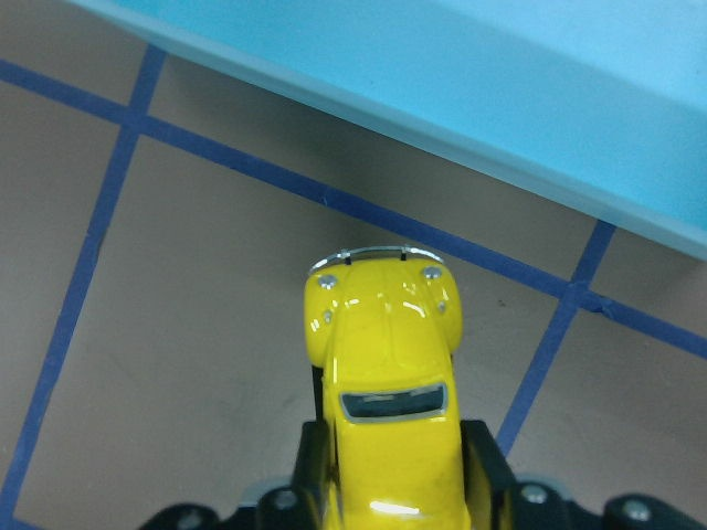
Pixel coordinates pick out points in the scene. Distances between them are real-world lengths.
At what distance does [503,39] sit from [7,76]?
24.6cm

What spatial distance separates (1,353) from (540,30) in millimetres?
324

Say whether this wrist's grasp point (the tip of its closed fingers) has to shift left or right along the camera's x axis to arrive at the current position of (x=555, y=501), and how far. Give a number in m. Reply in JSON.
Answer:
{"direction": "right", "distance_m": 0.031}

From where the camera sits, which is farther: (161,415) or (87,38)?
(161,415)

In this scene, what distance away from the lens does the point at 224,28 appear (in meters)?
0.24

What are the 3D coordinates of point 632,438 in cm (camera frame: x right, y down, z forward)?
(14.8, 9.6, 27.6)

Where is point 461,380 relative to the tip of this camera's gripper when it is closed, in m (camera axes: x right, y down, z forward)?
(0.043, 0.004, 0.113)

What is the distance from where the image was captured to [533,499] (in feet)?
0.36

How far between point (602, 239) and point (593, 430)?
0.10 metres

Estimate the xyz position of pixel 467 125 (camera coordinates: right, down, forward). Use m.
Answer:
(0.052, -0.066, 0.249)

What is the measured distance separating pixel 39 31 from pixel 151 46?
5.7 centimetres

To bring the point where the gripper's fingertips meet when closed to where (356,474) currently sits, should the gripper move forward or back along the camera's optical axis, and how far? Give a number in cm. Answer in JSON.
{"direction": "back", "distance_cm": 2.1}

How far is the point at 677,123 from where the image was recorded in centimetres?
25.0

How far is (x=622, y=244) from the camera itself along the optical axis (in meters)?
0.26

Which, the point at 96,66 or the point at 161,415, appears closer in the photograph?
the point at 96,66

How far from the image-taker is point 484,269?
264mm

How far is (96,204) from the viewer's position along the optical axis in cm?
26.2

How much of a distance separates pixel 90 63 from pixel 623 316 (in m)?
0.30

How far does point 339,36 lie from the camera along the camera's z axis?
0.24 meters

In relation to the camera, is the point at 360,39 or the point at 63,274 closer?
the point at 360,39

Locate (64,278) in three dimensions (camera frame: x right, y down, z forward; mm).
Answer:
(-155, 9, 267)

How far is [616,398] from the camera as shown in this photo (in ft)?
0.90

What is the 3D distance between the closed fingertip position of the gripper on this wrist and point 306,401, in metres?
0.12

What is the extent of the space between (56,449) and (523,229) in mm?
278

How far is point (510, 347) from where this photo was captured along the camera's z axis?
0.885ft
